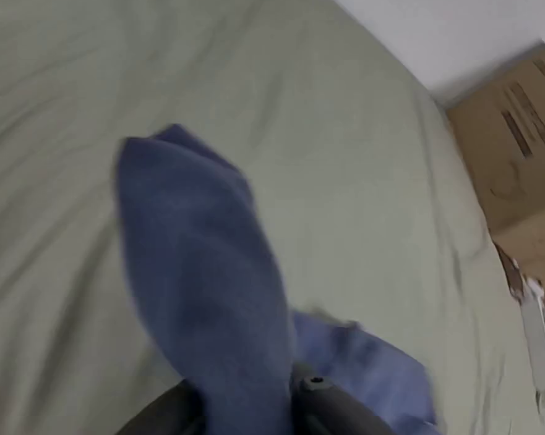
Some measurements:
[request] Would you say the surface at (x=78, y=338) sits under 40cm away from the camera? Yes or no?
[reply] yes
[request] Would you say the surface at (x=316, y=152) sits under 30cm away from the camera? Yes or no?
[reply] no
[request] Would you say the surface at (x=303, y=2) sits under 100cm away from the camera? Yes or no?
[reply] yes
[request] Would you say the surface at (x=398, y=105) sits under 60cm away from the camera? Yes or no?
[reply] no
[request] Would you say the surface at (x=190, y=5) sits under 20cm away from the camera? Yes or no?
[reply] no
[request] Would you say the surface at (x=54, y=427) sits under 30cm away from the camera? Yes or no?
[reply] yes
